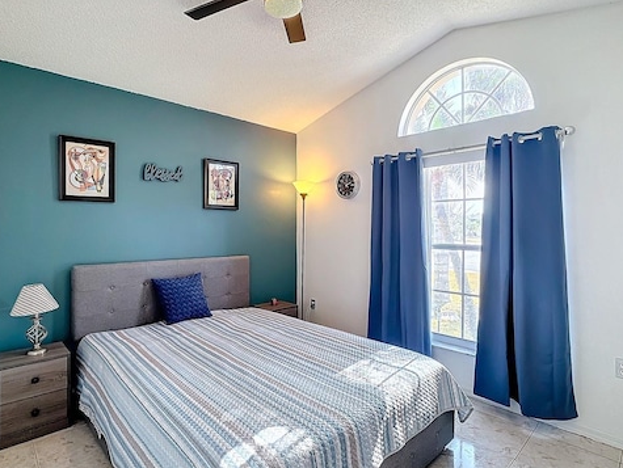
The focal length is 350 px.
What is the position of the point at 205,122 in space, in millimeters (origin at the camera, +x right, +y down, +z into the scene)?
(-1094, -1138, 3427)

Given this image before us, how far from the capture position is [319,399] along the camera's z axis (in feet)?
5.43

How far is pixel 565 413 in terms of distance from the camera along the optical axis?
2.54m

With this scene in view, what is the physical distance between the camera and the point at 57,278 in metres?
2.54

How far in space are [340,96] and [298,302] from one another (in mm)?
2472

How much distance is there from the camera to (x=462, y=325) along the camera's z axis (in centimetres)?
316

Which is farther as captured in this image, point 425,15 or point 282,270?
point 282,270

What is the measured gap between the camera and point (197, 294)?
3.05 metres

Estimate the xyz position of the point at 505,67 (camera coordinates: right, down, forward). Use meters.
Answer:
(1.53, -1.33, 2.87)

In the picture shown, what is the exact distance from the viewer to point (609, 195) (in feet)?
7.95

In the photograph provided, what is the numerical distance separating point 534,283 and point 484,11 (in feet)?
6.62

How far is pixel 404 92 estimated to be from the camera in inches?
132

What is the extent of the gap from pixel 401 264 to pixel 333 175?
1.29 m

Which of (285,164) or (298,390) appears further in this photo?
(285,164)

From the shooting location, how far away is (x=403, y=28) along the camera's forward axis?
9.00 ft

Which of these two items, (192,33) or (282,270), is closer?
(192,33)

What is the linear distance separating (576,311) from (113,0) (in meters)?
3.59

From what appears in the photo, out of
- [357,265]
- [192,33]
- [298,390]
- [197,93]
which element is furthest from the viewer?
[357,265]

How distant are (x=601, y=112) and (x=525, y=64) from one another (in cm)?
62

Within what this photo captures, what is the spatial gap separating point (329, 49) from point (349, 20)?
13.3 inches

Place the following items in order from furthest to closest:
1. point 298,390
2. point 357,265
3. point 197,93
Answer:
1. point 357,265
2. point 197,93
3. point 298,390

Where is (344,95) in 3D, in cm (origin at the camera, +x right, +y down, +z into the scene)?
(33, -148, 370)

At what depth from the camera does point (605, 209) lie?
244 cm
